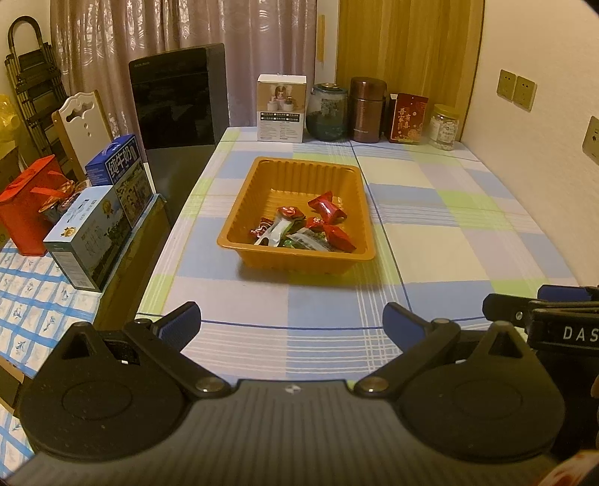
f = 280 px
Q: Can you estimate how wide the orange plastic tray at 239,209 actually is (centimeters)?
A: 21.3
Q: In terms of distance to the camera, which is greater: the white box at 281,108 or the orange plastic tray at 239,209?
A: white box
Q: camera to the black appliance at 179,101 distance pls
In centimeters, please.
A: 86.3
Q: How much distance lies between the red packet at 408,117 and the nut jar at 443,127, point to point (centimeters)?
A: 13.1
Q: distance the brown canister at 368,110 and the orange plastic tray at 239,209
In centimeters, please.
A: 54.9
